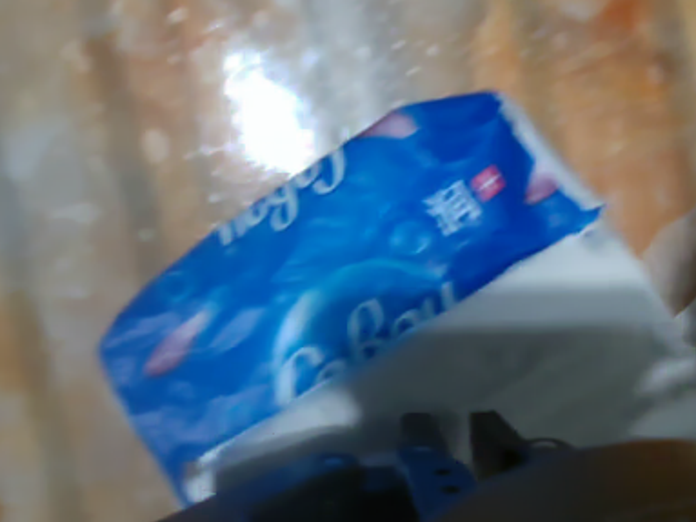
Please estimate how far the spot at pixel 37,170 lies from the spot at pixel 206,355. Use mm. 94
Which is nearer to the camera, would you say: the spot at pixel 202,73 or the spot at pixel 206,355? spot at pixel 206,355
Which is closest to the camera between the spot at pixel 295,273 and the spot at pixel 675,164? spot at pixel 295,273
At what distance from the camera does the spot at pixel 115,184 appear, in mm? 272
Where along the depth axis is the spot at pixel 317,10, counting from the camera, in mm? 271
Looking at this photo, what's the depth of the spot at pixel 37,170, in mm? 271
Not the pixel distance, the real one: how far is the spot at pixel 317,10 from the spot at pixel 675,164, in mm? 130
